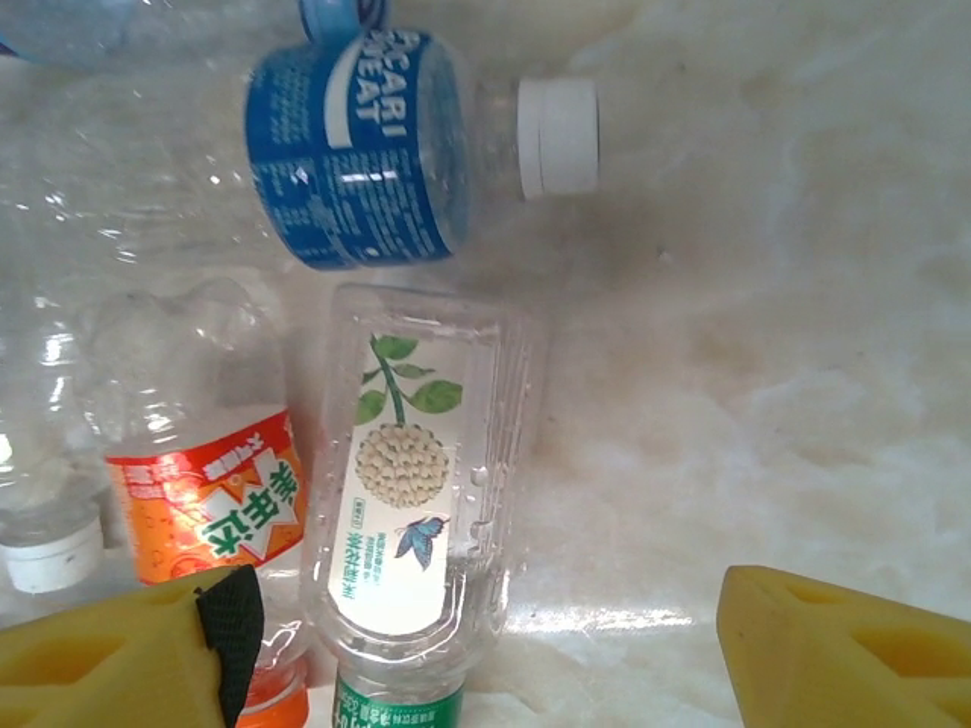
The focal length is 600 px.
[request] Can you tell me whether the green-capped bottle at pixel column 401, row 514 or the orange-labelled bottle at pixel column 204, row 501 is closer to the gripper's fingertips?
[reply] The green-capped bottle.
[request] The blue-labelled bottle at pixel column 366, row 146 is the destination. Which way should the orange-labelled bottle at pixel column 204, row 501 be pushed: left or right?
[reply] Right.
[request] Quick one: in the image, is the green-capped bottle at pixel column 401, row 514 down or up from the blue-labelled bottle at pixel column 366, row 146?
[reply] Down.
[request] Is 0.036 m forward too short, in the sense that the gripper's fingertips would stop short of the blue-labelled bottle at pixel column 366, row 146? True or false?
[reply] True.
